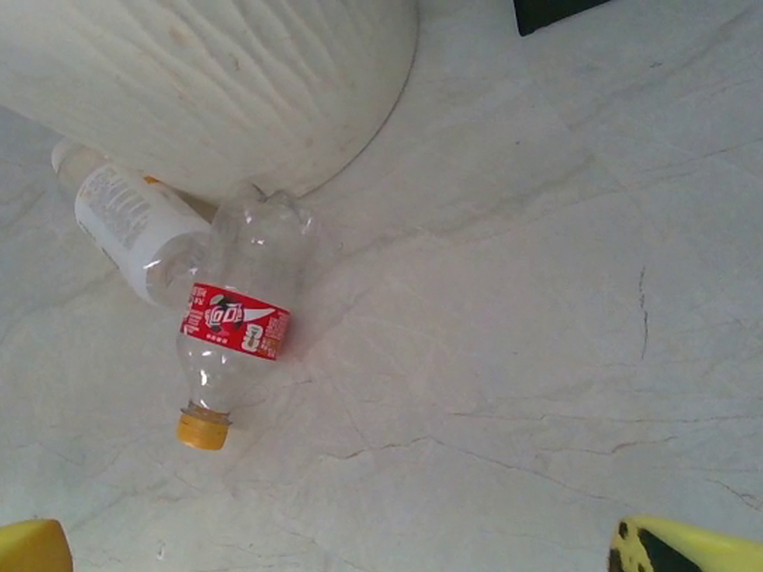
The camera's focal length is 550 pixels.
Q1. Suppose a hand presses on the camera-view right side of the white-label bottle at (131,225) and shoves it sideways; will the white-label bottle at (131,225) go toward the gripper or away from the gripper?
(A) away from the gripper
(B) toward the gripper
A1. (A) away from the gripper

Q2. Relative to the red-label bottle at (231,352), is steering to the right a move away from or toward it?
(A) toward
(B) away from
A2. (B) away from

